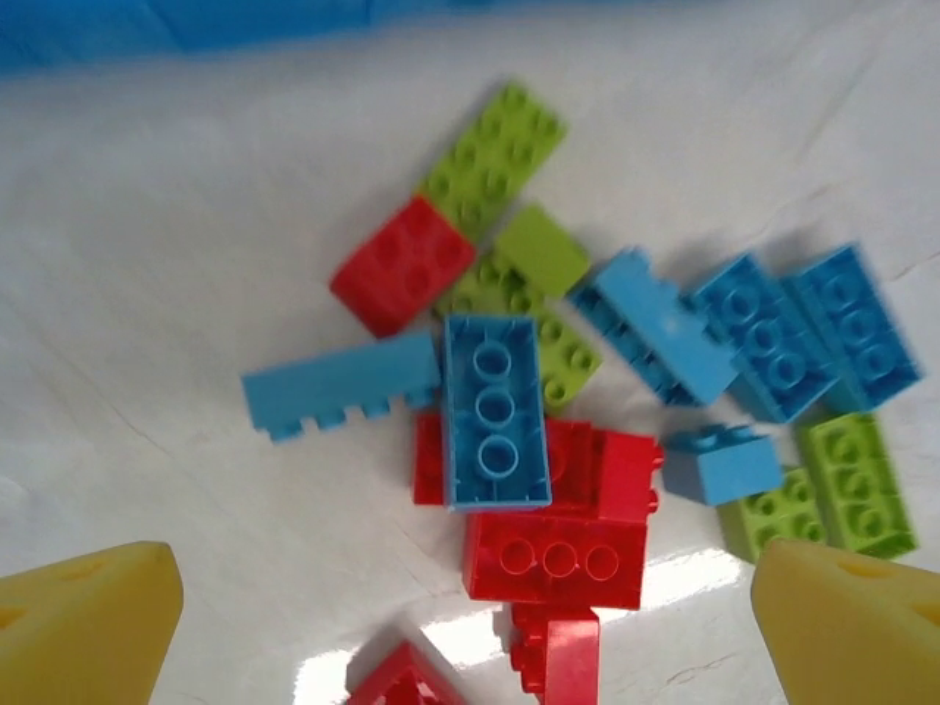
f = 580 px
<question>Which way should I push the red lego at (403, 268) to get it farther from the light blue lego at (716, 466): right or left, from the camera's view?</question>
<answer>left</answer>
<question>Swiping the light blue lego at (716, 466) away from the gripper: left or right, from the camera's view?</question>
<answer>right</answer>
